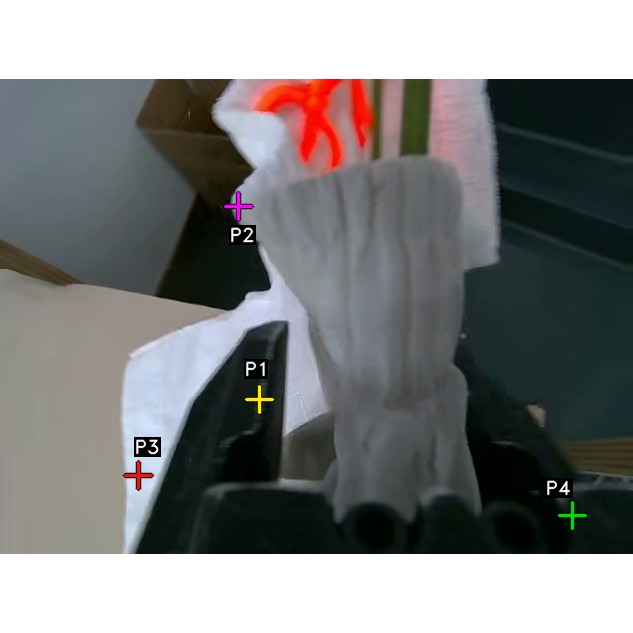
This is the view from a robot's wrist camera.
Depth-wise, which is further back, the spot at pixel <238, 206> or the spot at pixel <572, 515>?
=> The spot at pixel <238, 206> is the farther one.
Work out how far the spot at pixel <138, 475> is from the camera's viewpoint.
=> Its depth is about 11.5 inches.
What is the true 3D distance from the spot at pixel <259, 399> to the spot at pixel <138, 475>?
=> Looks like 11.0 inches.
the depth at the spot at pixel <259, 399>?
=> Estimated at 2.6 inches.
